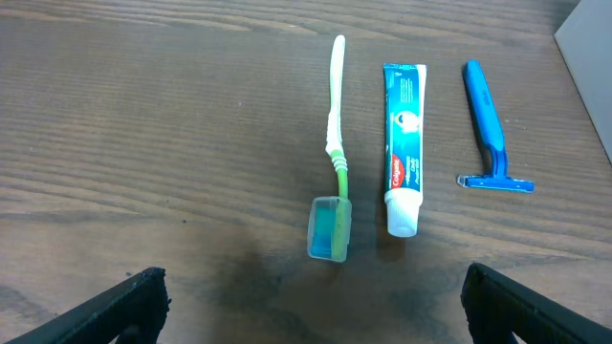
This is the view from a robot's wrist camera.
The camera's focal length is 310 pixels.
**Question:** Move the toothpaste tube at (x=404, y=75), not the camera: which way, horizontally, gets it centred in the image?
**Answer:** Left.

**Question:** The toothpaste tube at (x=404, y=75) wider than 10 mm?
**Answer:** Yes.

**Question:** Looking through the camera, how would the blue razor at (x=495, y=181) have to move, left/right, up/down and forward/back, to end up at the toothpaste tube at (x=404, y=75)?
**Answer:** Left by 45 mm; up by 78 mm; forward by 40 mm.

